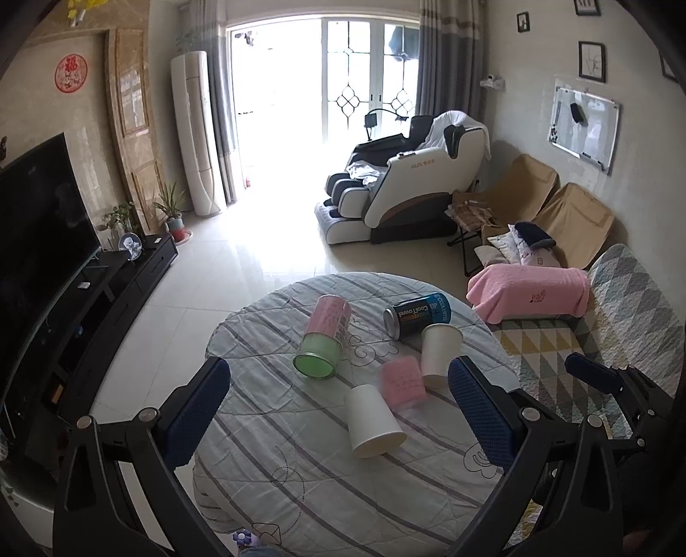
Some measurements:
Query: From the camera's point of view, is the point at x=480, y=223 or the point at x=127, y=345 farther away? Format: JSON
Result: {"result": "point at x=480, y=223"}
Query: I need to know if the point at x=266, y=82 is closer than 1 meter to the camera. Format: JSON
Result: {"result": false}
Query: How far from the point at x=413, y=479 is the point at x=534, y=117? (Unit: m) Format: JSON
Result: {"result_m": 2.19}
Query: From the camera, how far is the point at x=394, y=192? (Unit: m) Format: JSON
Result: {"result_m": 1.63}
Query: the point at x=334, y=322 further from lens than the point at x=534, y=117
Format: JSON
Result: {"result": false}
Query: What's the camera's distance to the point at x=413, y=479? (Unit: m) Format: JSON
Result: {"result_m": 0.26}
